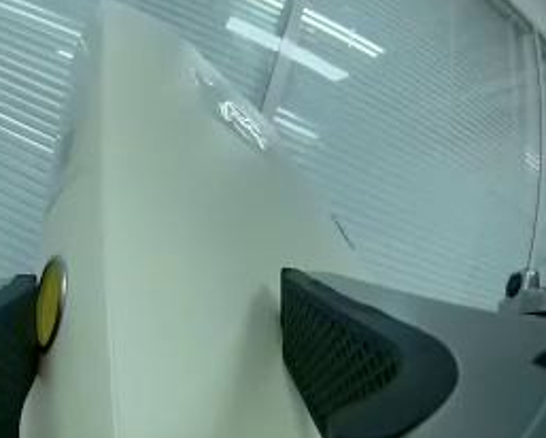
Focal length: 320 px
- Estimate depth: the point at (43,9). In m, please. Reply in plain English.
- From where the picture was taken, the point at (43,9) is about 0.416 m away.
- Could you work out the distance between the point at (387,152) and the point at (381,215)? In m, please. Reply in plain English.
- distance from the point at (387,152) to the point at (381,215) is roughly 0.146 m
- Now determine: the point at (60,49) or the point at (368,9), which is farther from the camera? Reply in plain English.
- Of the point at (60,49) and the point at (368,9), the one farther from the camera is the point at (368,9).
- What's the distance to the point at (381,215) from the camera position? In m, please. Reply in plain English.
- The point at (381,215) is at a depth of 0.783 m.
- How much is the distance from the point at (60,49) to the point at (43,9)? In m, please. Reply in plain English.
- The direct distance between the point at (60,49) and the point at (43,9) works out to 0.103 m.
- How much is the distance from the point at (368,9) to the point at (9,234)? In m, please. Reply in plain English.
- A straight line from the point at (368,9) to the point at (9,234) would be 0.979 m long.
